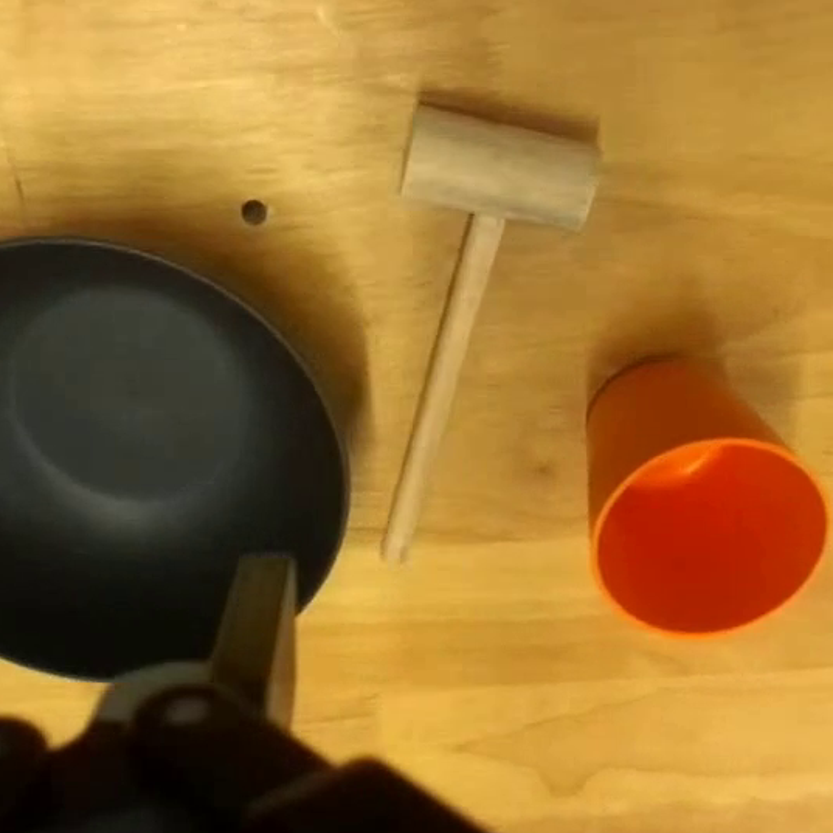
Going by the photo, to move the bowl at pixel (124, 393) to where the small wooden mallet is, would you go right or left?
right

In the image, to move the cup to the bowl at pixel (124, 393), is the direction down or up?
up

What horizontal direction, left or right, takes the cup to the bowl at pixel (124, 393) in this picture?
left

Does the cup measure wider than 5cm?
yes

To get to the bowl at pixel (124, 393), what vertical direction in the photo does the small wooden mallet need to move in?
down

